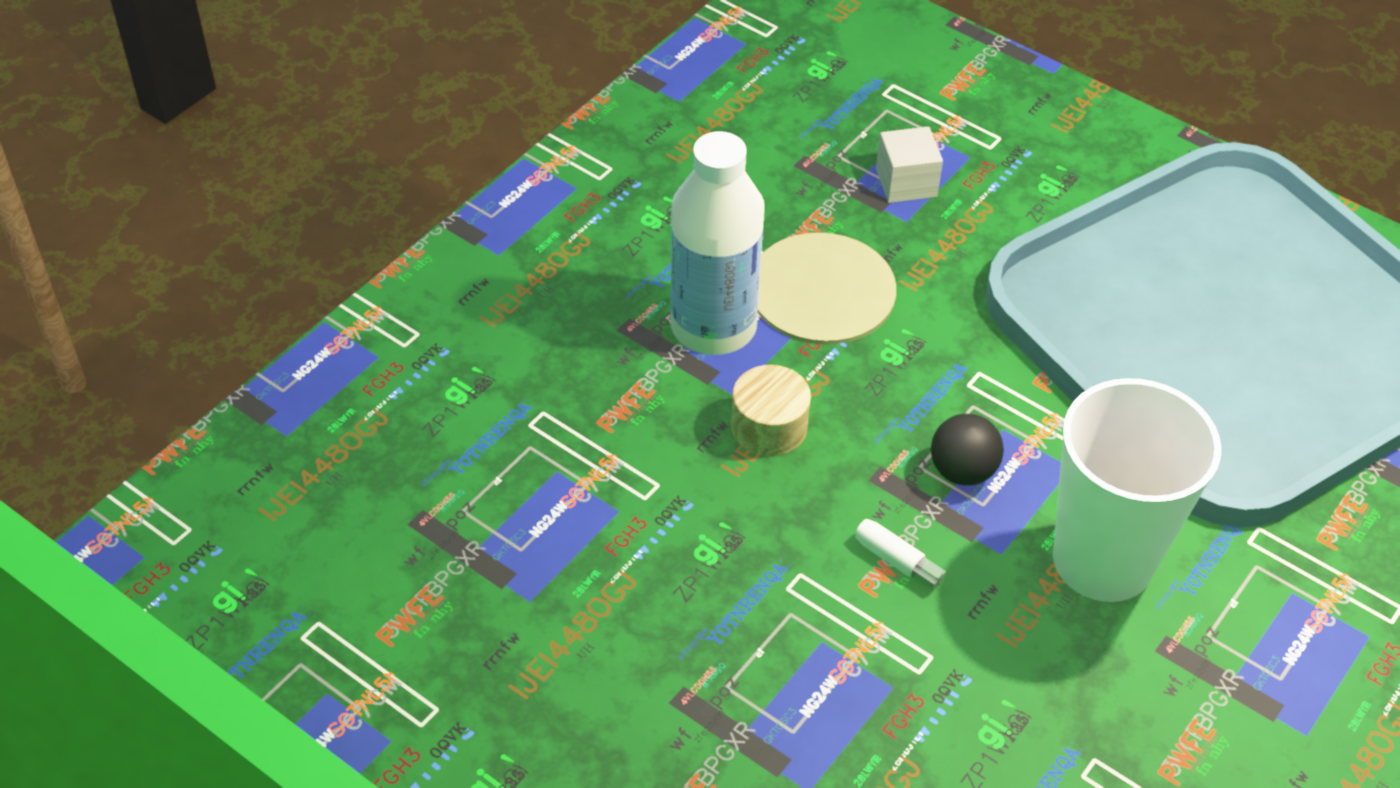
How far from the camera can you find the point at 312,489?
1.11m

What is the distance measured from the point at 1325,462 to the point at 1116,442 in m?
0.16

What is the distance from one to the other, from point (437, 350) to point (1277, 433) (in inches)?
20.51

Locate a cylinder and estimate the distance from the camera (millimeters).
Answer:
[770,410], 1119 millimeters

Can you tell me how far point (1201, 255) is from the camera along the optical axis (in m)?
1.25

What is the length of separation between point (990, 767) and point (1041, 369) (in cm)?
28.5

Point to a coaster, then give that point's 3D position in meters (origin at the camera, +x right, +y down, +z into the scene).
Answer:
[824, 288], at (0.081, -0.068, 1.220)

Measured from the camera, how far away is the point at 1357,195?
8.238 feet

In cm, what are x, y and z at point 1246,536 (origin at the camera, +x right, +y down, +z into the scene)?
(32.0, 8.3, 110.5)

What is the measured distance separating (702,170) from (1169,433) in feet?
0.99

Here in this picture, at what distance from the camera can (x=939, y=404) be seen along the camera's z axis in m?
1.17

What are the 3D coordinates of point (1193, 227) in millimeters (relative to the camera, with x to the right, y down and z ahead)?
(330, -111, 1264)

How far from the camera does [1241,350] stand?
1.19 meters

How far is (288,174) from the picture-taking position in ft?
8.20

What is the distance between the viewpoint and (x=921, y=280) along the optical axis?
1.23m

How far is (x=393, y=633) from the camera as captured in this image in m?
1.05

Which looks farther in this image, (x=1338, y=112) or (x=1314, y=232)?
(x=1338, y=112)

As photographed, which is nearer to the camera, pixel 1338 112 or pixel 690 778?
pixel 690 778

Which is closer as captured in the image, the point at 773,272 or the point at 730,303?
the point at 730,303
